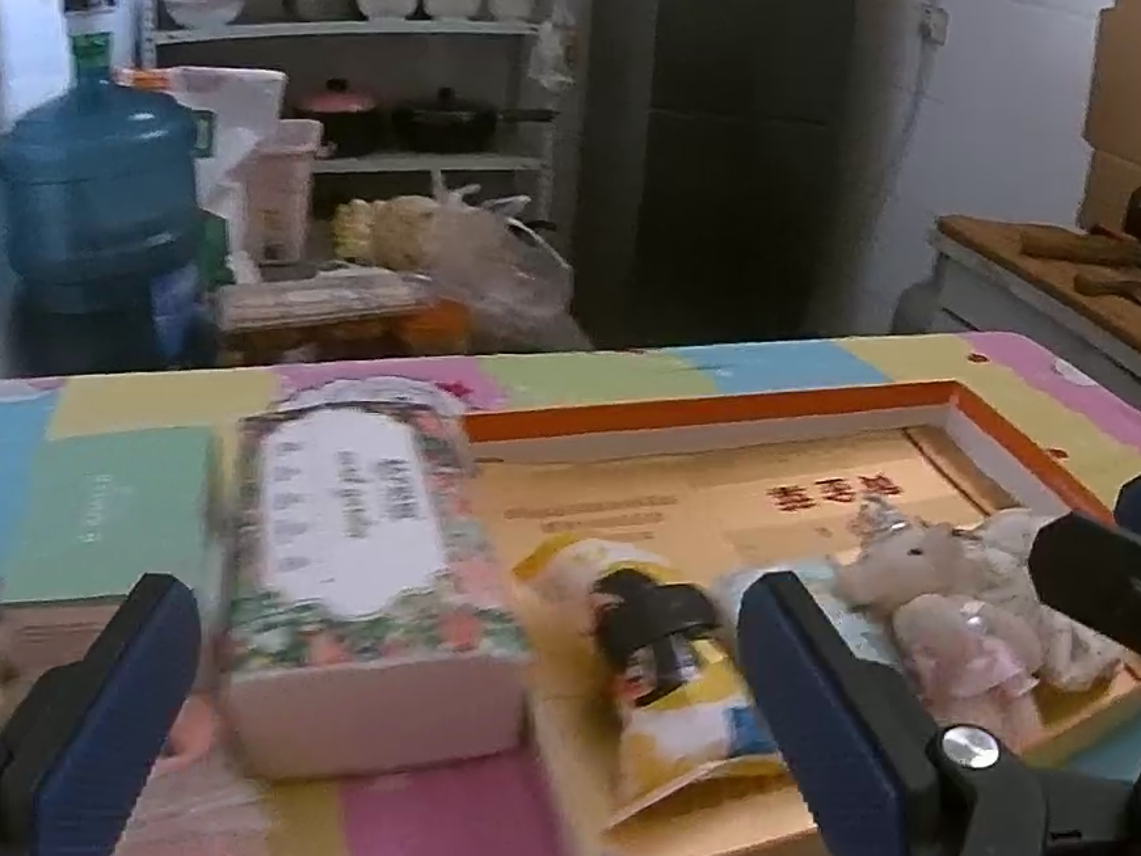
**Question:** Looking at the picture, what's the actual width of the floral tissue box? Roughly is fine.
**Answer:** Just about 79 millimetres.

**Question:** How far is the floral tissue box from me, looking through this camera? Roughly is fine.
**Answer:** It's 204 millimetres away.

